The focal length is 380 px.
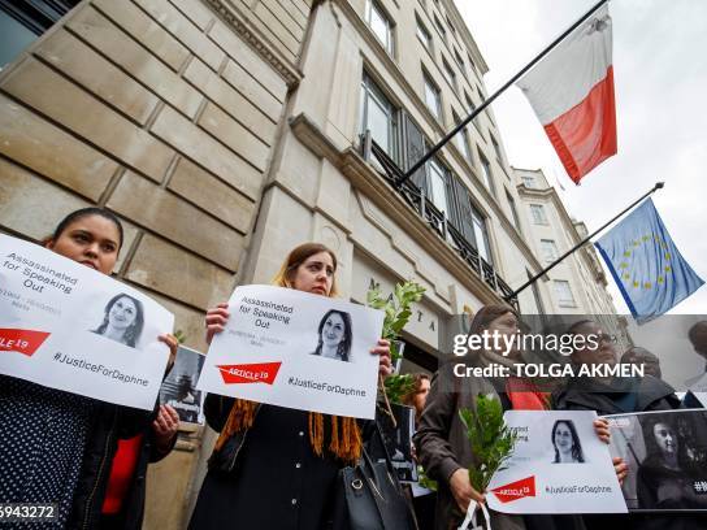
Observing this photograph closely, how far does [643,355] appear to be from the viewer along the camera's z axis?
8.40ft

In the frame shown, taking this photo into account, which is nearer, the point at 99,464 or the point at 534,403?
the point at 99,464

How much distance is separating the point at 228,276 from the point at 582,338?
118 inches

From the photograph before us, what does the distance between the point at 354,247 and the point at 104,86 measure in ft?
10.8

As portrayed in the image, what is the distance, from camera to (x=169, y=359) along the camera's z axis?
5.14ft

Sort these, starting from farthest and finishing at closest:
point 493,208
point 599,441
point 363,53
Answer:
point 493,208 → point 363,53 → point 599,441

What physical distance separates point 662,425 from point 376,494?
1.44 meters

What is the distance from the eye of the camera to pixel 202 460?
2944 millimetres

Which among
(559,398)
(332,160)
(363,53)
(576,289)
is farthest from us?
(576,289)

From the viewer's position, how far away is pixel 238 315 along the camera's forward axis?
5.34ft

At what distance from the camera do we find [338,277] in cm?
461

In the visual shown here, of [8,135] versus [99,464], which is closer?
[99,464]

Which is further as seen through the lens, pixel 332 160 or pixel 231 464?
pixel 332 160

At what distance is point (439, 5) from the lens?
55.8 feet

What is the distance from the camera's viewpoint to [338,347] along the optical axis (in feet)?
5.32

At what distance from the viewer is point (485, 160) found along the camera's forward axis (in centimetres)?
1490

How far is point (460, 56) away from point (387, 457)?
19.7 meters

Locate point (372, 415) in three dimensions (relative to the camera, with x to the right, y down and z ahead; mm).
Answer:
(79, 610, 1527)

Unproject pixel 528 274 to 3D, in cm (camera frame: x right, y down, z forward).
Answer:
(630, 35, 1330)

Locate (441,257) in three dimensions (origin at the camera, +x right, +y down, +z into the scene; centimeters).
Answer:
(177, -14, 750)

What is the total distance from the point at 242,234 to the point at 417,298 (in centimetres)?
223

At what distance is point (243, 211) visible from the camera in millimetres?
4048

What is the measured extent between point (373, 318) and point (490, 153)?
15680mm
